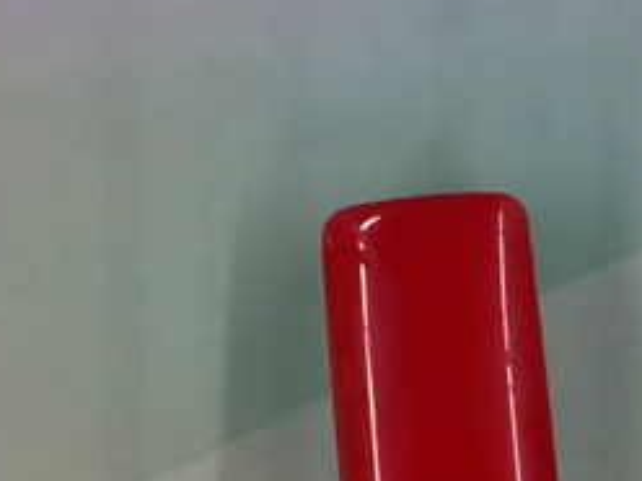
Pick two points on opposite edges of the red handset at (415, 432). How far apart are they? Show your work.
Real span ≈ 3.3 cm
Opposite edges: (339, 440), (550, 420)
Span in pixels = √((550 − 339)² + (440 − 420)²) = 212 px
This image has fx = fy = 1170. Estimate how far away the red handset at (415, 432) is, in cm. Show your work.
Depth = focal length × real span / span in pixels = 1170 × 3.3 / 212 = 18.2 cm
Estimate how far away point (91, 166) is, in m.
0.286
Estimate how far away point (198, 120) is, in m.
0.285
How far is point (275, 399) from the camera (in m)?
0.290
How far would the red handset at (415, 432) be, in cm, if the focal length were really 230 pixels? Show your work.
Depth = focal length × real span / span in pixels = 230 × 3.3 / 212 = 3.6 cm
